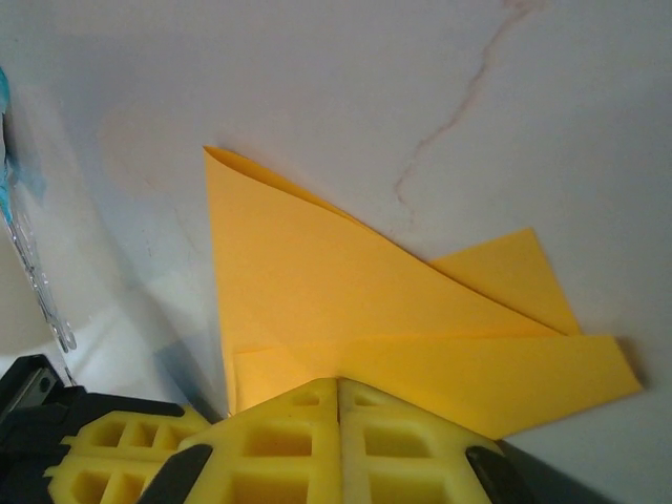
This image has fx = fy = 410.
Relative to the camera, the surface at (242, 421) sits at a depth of 7cm.
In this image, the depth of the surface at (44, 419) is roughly 15cm.
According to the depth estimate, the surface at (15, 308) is 60cm from the camera.
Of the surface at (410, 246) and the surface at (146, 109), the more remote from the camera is the surface at (146, 109).
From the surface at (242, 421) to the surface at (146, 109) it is 9cm.
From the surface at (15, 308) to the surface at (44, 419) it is 58cm.
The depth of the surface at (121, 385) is 32cm.
